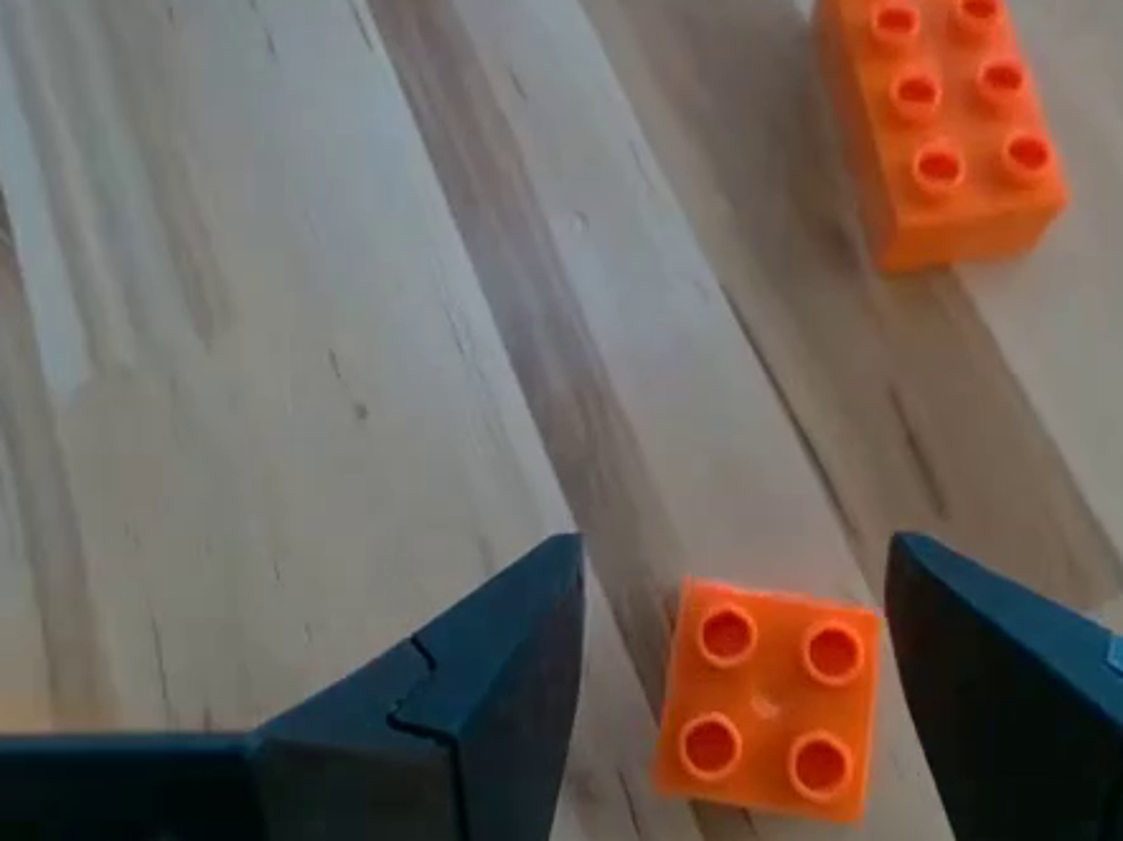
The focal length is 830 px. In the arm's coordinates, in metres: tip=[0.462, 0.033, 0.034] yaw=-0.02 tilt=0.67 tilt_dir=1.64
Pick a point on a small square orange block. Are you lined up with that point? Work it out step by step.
Small square orange block: at (766, 694)
Going straight down, the gripper lands at: (742, 585)
Offset right in the picture ≈ 0.002 m
Offset up in the picture ≈ -0.016 m
Picture right, in the arm's axes = (cos(yaw), sin(yaw)) = (cos(-0.02), sin(-0.02)) = (1.000, -0.020)
Picture up, in the arm's axes = (-sin(yaw), cos(yaw)) = (0.020, 1.000)
Move = offset right × picture right + offset up × picture up = 0.002 × (1.000, -0.020) + (-0.016) × (0.020, 1.000) = (0.002, -0.016) m
Goal = tip + move = (0.462, 0.033) + (0.002, -0.016) = (0.464, 0.017) m
Distance to move = √(0.002² + (-0.016)²) = 0.016 m
Lined up (within 0.02 m)? 0.016 < 0.02, so yes
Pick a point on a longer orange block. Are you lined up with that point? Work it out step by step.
Longer orange block: at (936, 100)
Going straight down, the gripper lands at: (742, 585)
Offset right in the picture ≈ 0.037 m
Offset up in the picture ≈ 0.086 m
Picture right, in the arm's axes = (cos(yaw), sin(yaw)) = (cos(-0.02), sin(-0.02)) = (1.000, -0.020)
Picture up, in the arm's axes = (-sin(yaw), cos(yaw)) = (0.020, 1.000)
Move = offset right × picture right + offset up × picture up = 0.037 × (1.000, -0.020) + 0.086 × (0.020, 1.000) = (0.039, 0.085) m
Goal = tip + move = (0.462, 0.033) + (0.039, 0.085) = (0.501, 0.118) m
Distance to move = √(0.039² + 0.085²) = 0.094 m
Lined up (within 0.02 m)? 0.094 ≥ 0.02, so no
